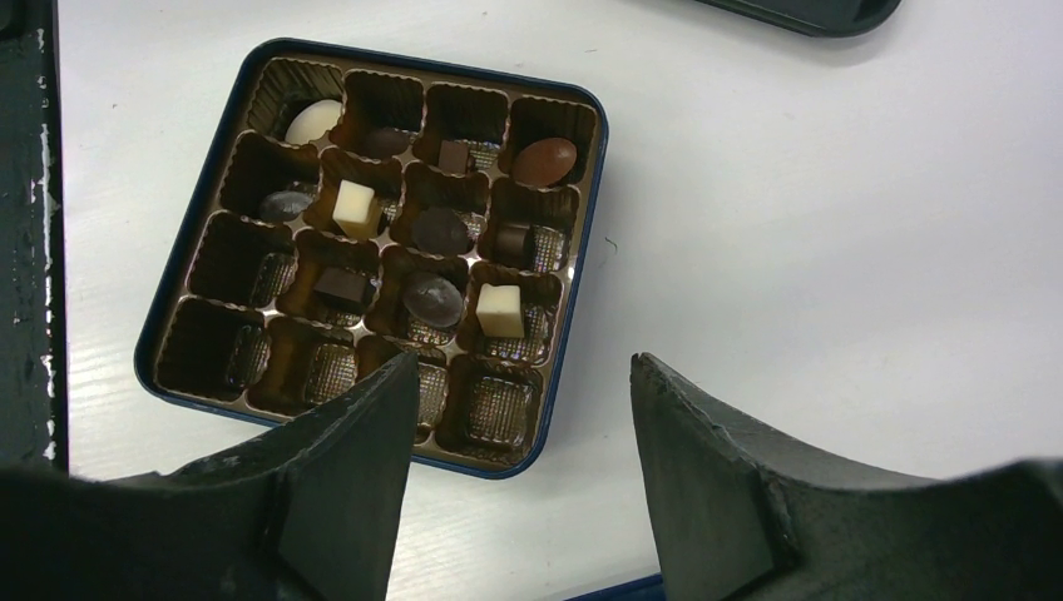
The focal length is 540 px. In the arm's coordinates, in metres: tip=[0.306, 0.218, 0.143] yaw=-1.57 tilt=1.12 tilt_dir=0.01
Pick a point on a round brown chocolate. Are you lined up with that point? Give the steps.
Round brown chocolate: pixel (433, 301)
Spot straight below the gripper: (529, 394)
Error right in the picture ≈ -0.048 m
Error up in the picture ≈ 0.045 m
Picture right, in the arm's axes = (cos(yaw), sin(yaw)) = (cos(-1.57), sin(-1.57)) = (0.001, -1.000)
Picture up, in the arm's axes = (-sin(yaw), cos(yaw)) = (1.000, 0.001)
Move = error right × picture right + error up × picture up = -0.048 × (0.001, -1.000) + 0.045 × (1.000, 0.001) = (0.045, 0.048) m
Goal = tip + move = (0.306, 0.218) + (0.045, 0.048) = (0.351, 0.266) m
Length of the move = √(0.045² + 0.048²) = 0.066 m
Lined up (within 0.02 m)? 0.066 ≥ 0.02, so no
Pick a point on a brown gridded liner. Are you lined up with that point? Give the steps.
Brown gridded liner: pixel (233, 338)
Spot straight below the gripper: (529, 394)
Error right in the picture ≈ -0.157 m
Error up in the picture ≈ 0.029 m
Picture right, in the arm's axes = (cos(yaw), sin(yaw)) = (cos(-1.57), sin(-1.57)) = (0.001, -1.000)
Picture up, in the arm's axes = (-sin(yaw), cos(yaw)) = (1.000, 0.001)
Move = error right × picture right + error up × picture up = -0.157 × (0.001, -1.000) + 0.029 × (1.000, 0.001) = (0.029, 0.157) m
Goal = tip + move = (0.306, 0.218) + (0.029, 0.157) = (0.335, 0.375) m
Length of the move = √(0.029² + 0.157²) = 0.160 m
Lined up (within 0.02 m)? 0.160 ≥ 0.02, so no
